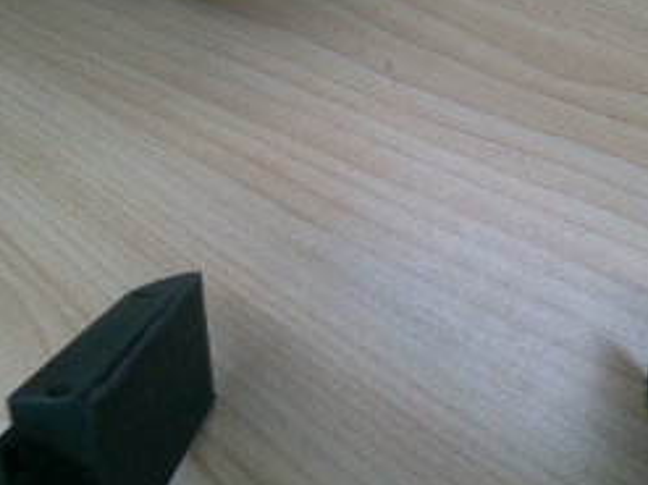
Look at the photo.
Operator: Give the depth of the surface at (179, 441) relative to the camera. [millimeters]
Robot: 79 mm
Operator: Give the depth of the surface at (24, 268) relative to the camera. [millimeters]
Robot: 119 mm
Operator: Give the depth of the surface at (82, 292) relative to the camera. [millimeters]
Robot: 115 mm
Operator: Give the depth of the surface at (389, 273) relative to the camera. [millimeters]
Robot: 112 mm
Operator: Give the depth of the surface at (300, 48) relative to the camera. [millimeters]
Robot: 147 mm
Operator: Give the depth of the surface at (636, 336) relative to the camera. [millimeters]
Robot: 99 mm
